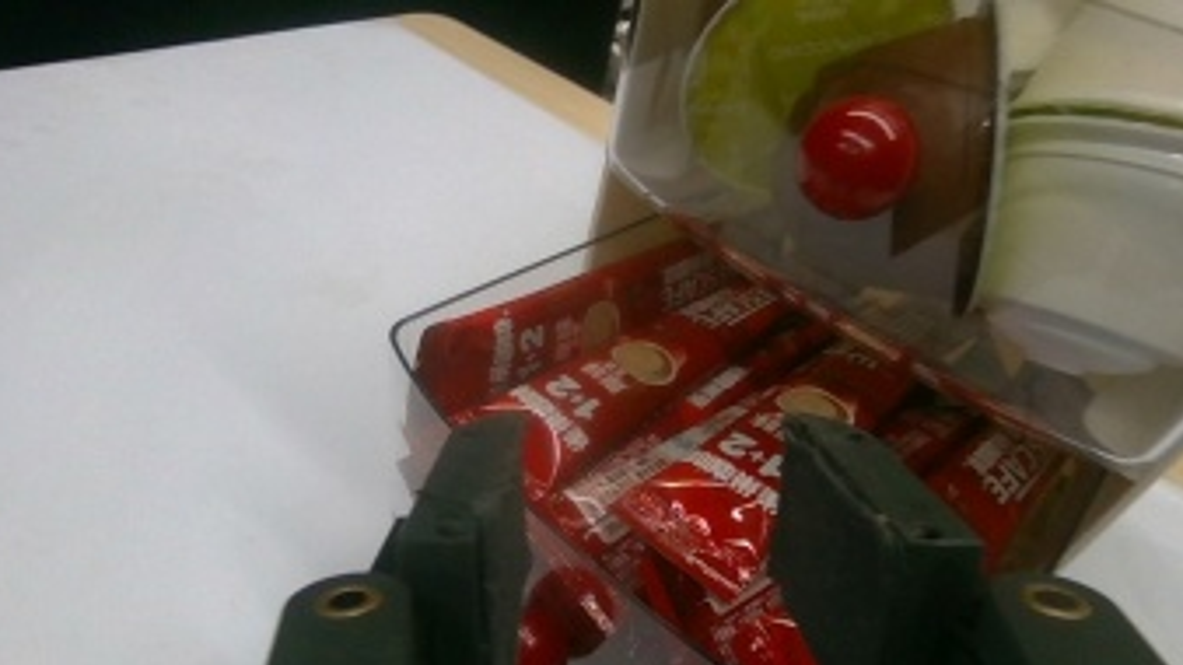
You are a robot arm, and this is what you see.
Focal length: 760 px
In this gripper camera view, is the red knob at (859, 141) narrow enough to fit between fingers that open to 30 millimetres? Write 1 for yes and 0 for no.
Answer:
1
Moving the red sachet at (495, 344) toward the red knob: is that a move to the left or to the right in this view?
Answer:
Right.
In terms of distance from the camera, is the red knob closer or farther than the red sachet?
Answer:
Closer.
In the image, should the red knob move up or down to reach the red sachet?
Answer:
Down.
